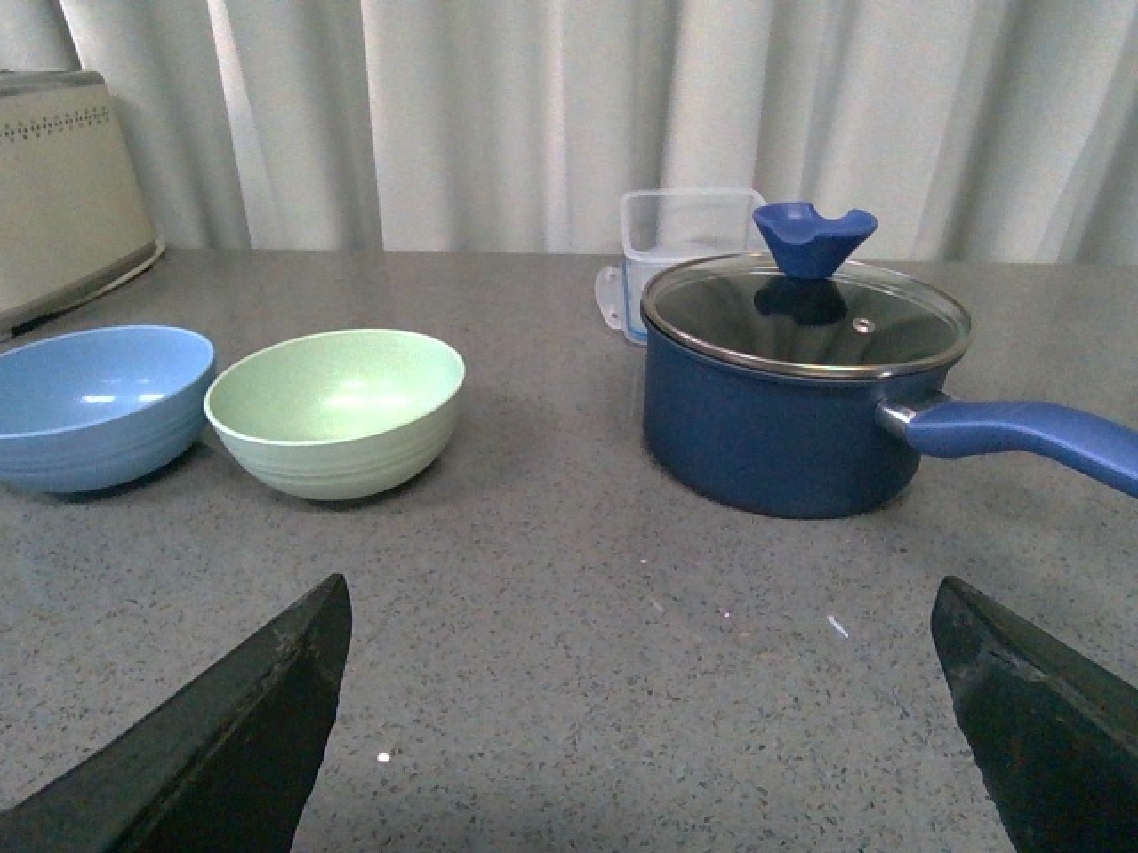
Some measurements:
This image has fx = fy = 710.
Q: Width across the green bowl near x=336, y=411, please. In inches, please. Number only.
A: 4.8
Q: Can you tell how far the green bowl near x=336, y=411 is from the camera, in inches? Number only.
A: 16.7
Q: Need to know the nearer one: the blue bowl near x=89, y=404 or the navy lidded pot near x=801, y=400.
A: navy lidded pot
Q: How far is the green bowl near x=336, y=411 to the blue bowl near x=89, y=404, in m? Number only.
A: 0.153
